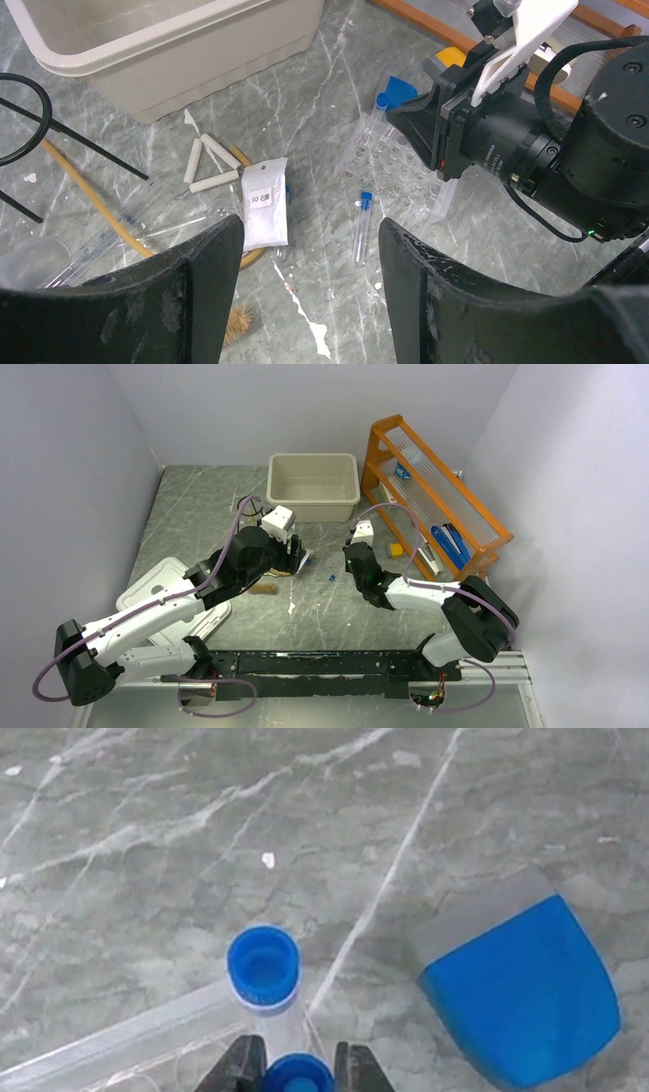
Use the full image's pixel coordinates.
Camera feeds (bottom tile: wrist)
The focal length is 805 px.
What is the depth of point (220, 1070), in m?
0.132
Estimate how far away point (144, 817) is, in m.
0.243
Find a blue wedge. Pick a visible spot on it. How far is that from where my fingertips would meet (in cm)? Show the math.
Where the fingertips would meet: pixel (305, 1067), depth ~ 14.9 cm
Blue wedge: pixel (518, 989), depth ~ 21.0 cm
Forward = object depth - fingertip depth = 21.0 - 14.9 = 6.1 cm
Right of the fingertips ~ 5.3 cm
Down from the fingertips ~ -1.3 cm
Straight-line distance = sqrt(forward**2 + right**2 + down**2) = sqrt(6.1**2 + 5.3**2 + (-1.3)**2) = 8.2 cm
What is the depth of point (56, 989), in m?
0.228
